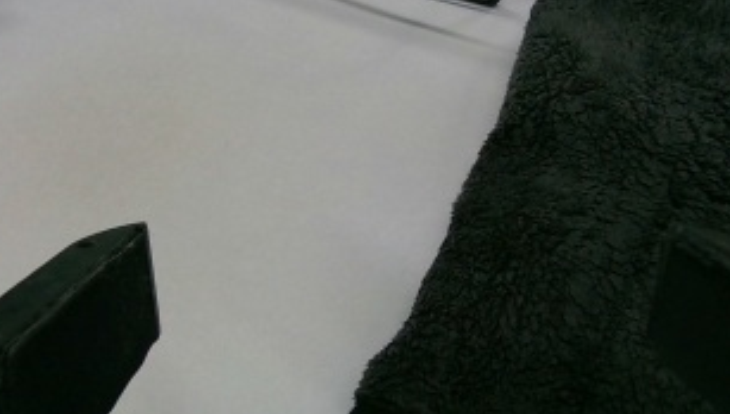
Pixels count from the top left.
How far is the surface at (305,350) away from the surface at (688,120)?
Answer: 14.3 cm
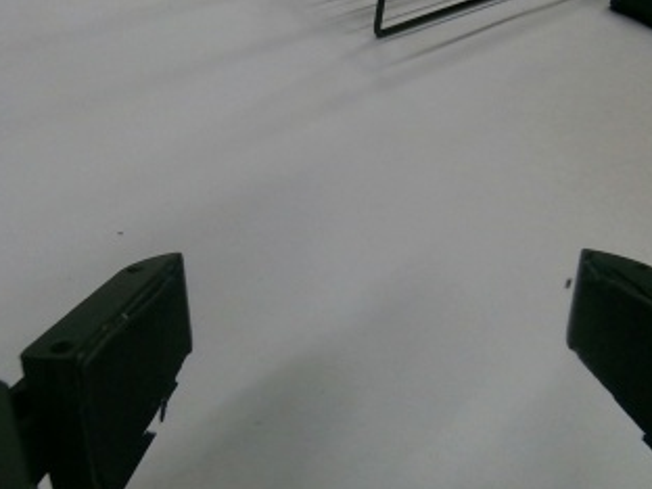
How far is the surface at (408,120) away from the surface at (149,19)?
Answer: 16.2 cm
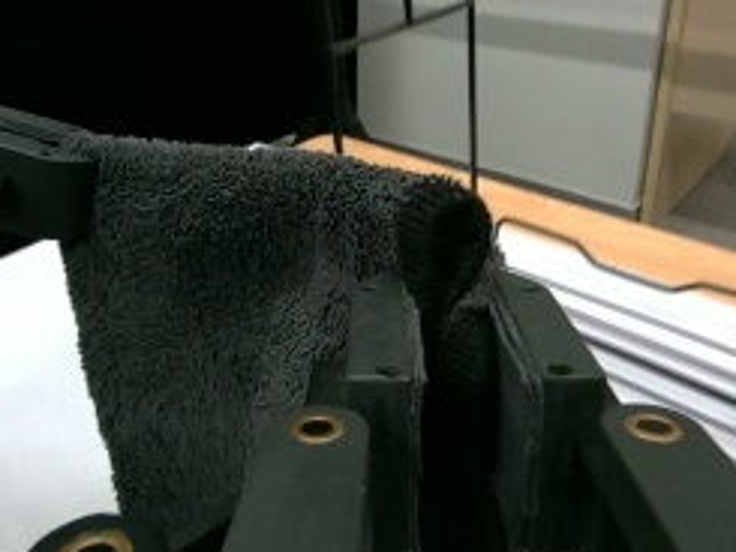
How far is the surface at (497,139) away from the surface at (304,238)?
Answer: 166.9 cm
